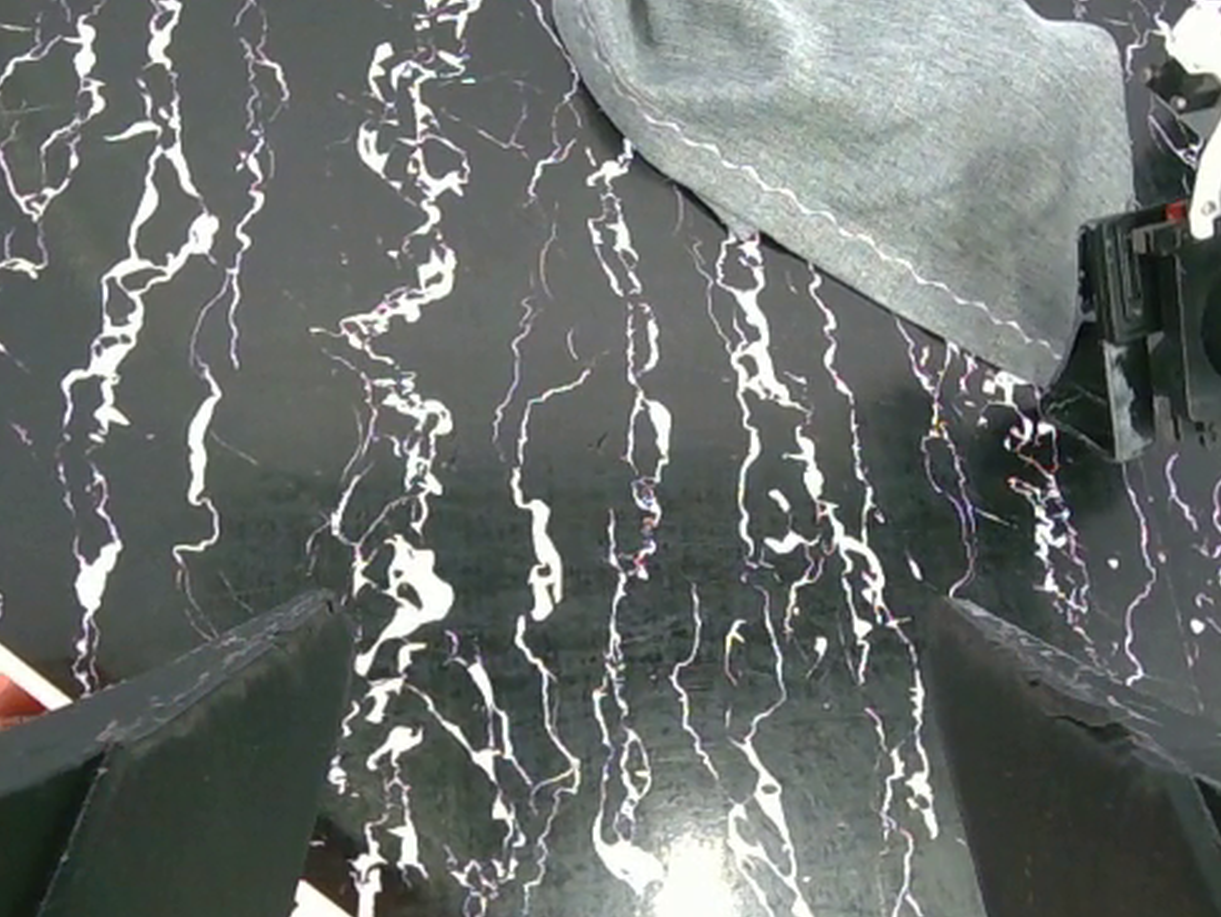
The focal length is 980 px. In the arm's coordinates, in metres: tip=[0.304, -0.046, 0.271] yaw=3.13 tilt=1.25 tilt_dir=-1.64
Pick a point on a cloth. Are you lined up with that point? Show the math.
Cloth: pixel (850, 89)
Spot straight below the gripper: (540, 779)
Gap right in the picture ≈ 0.125 m
Gap up in the picture ≈ 0.311 m
Picture right, in the arm's axes = (cos(yaw), sin(yaw)) = (cos(3.13), sin(3.13)) = (-1.000, 0.012)
Picture up, in the arm's axes = (-sin(yaw), cos(yaw)) = (-0.012, -1.000)
Move = gap right * picture right + gap up * picture up = 0.125 * (-1.000, 0.012) + 0.311 * (-0.012, -1.000) = (-0.129, -0.309) m
Target = tip + move = (0.304, -0.046) + (-0.129, -0.309) = (0.175, -0.355) m
Distance to move = sqrt((-0.129)^2 + (-0.309)^2) = 0.335 m
Lined up (within 0.02 m)? 0.335 >= 0.02, so no
